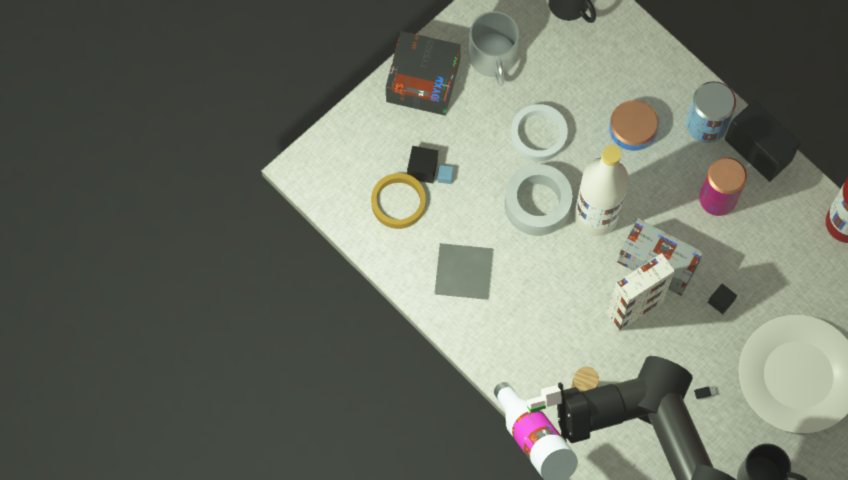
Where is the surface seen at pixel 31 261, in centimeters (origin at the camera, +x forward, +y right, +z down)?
(427.3, -82.6, 4.5)

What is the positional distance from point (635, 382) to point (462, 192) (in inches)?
22.45

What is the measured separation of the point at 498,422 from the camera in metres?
4.16

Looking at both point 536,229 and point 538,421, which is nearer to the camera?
point 538,421

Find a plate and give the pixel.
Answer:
(796, 373)

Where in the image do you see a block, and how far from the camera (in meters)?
(445,174), 3.528 meters

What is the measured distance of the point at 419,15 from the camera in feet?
14.61

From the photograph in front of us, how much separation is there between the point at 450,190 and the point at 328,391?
2.598ft

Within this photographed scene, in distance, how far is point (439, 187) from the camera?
354.6 cm

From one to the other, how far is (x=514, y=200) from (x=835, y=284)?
57.1 centimetres

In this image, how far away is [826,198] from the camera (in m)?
3.54

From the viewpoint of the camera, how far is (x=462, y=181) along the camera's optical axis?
355.0cm

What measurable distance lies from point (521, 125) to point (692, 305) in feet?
1.44

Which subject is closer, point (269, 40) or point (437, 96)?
point (437, 96)

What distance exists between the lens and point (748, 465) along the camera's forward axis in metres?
3.39

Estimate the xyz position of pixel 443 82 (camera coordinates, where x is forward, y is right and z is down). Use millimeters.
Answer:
(3531, 34, -274)

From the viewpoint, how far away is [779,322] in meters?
3.46

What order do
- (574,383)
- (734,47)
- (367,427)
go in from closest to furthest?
1. (574,383)
2. (367,427)
3. (734,47)

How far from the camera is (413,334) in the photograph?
13.855ft
